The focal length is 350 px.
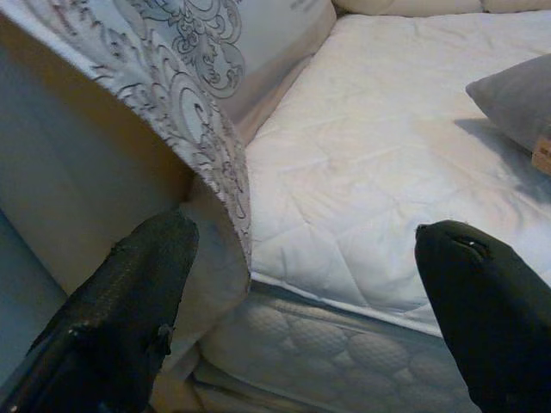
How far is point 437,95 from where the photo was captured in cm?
66.1

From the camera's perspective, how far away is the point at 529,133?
427mm

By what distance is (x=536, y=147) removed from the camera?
413 mm

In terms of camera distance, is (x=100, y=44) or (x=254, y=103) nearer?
(x=100, y=44)

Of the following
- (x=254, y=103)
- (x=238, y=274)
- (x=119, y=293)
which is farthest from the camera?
(x=254, y=103)

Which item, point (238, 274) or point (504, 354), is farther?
point (238, 274)

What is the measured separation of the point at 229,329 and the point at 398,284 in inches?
8.99

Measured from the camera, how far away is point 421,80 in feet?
2.37

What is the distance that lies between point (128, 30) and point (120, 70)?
42mm

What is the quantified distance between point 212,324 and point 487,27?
106.2cm

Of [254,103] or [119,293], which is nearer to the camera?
[119,293]

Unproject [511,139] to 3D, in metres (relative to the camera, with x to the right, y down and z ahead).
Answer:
(0.337, -0.095, 0.515)

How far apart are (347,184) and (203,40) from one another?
0.27m

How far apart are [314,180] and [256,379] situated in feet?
1.02

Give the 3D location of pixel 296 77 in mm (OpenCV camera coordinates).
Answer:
(33, -274, 756)

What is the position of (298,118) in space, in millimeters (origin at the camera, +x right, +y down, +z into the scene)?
(30, -151, 615)

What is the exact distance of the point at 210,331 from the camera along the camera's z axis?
485mm

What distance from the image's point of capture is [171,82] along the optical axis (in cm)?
25.4

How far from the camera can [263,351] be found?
470mm

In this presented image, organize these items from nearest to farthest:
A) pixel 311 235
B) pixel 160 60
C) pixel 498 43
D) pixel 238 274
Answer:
pixel 160 60
pixel 238 274
pixel 311 235
pixel 498 43

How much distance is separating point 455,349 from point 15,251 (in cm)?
48.7

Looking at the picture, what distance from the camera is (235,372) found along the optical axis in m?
0.53

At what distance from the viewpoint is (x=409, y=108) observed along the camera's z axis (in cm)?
62.3
